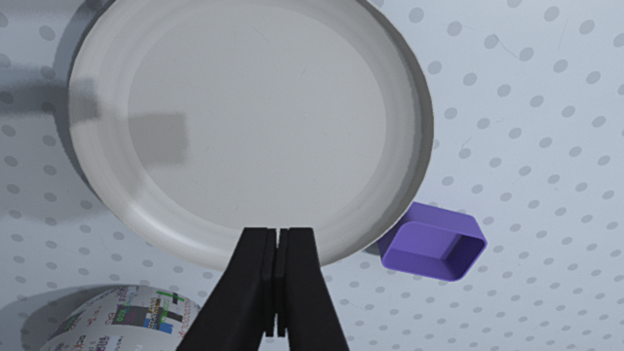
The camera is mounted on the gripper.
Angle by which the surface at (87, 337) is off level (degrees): 88 deg
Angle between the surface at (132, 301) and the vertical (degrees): 17 deg
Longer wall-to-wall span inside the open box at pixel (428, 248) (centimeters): 6.8 cm
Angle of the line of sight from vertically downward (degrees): 35 deg
